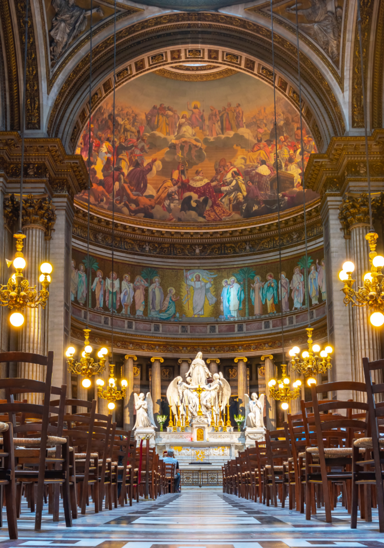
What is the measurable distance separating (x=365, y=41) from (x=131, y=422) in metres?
18.7

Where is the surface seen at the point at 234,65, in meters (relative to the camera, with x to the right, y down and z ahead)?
(1.57, -7.62, 24.77)

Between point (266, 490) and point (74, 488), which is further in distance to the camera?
point (266, 490)

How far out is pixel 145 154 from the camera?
33214mm

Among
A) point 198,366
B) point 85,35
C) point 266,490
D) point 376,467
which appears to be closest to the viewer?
point 376,467

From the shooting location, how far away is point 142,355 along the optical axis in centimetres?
3158

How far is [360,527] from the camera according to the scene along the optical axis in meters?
5.18

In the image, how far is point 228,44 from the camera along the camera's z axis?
2351 centimetres

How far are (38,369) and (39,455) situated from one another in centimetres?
1277

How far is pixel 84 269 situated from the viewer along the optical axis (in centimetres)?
3058

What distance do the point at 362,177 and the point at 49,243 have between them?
31.0 feet

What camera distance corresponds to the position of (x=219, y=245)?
33683mm

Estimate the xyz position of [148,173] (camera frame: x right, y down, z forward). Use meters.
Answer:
(-2.14, -4.97, 33.37)

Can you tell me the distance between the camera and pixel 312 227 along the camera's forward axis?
30.4m

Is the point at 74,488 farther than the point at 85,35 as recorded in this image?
No

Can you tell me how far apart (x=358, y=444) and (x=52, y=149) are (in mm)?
16415

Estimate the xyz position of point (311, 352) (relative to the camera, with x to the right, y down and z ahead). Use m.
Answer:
(3.39, 2.22, 19.21)

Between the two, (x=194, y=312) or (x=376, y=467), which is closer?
(x=376, y=467)

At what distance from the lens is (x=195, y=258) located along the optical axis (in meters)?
33.6

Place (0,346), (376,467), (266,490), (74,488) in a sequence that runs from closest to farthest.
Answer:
(376,467) < (74,488) < (266,490) < (0,346)

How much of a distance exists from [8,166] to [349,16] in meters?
11.2

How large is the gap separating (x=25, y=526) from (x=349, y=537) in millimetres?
2583

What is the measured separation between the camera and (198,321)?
33.2 m
